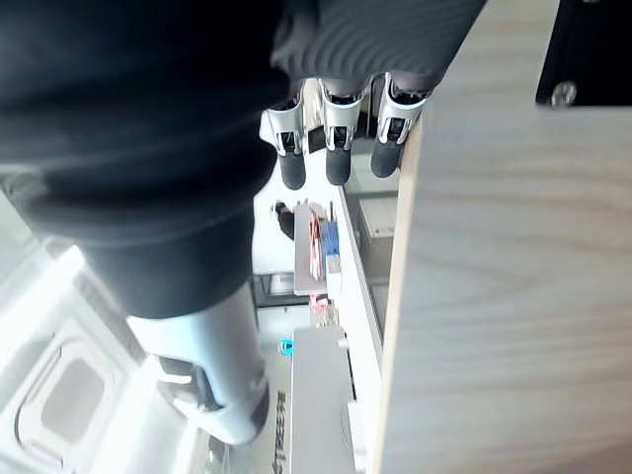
Find the distance between point (443, 100) and the camera.
[1] 10cm [2] 5cm
1
Point (167, 294) vs point (72, 116), which is nearer the lens?
[1] point (72, 116) [2] point (167, 294)
1
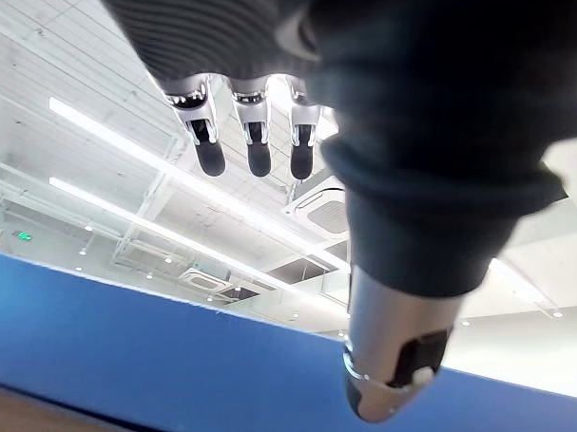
Find the distance between point (9, 392) and the camera.
[1] 10cm [2] 19cm
1
Point (457, 412) vs point (341, 16), which is nearer the lens?
[1] point (341, 16) [2] point (457, 412)
1
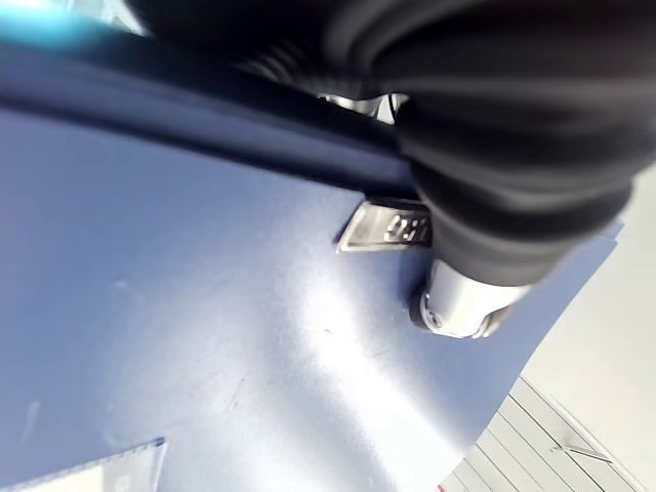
Find the distance between point (235, 448) and the camera.
[1] 1cm [2] 2cm [3] 9cm [4] 5cm
3
Point (234, 241) vs point (284, 450), which is nearer the lens?
[1] point (234, 241) [2] point (284, 450)
1
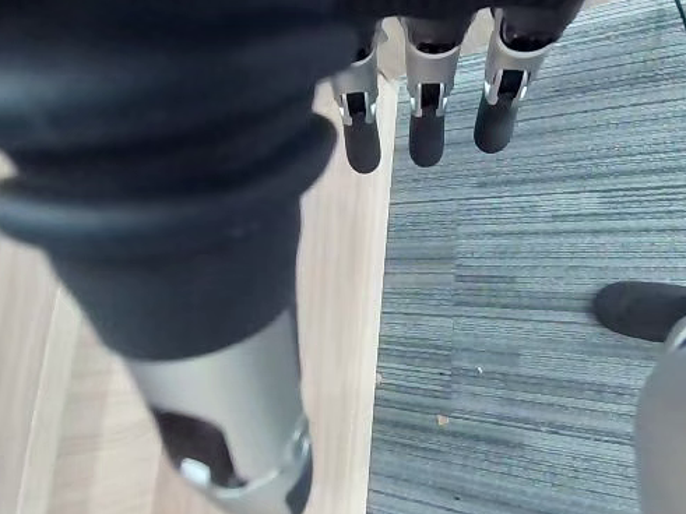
Find the distance between point (194, 405) and the camera.
[1] 13cm [2] 4cm [3] 7cm
3
Point (281, 200) vs point (500, 247), which is nearer the lens?
[1] point (500, 247) [2] point (281, 200)
2
